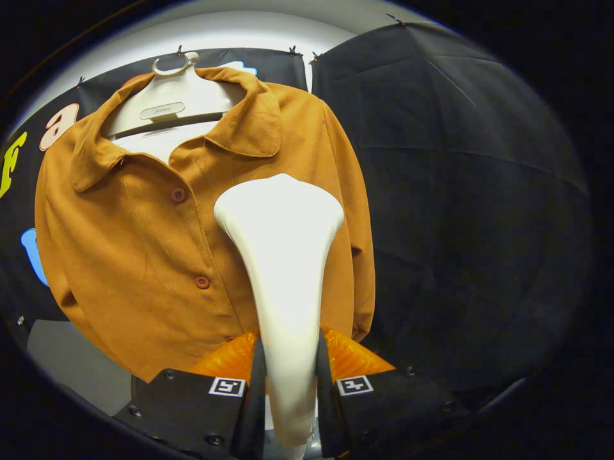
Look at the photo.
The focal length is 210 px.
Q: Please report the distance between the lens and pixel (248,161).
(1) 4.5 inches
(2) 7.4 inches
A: 2
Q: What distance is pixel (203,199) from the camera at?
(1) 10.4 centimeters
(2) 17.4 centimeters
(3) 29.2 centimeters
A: 2
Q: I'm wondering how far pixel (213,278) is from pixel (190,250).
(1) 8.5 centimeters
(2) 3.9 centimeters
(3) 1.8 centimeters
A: 2
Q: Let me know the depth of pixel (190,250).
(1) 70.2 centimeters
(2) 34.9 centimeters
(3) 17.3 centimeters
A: 3
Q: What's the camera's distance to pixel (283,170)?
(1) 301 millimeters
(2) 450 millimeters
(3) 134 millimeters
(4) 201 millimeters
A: 4
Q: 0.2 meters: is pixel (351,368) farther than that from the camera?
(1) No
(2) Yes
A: 1
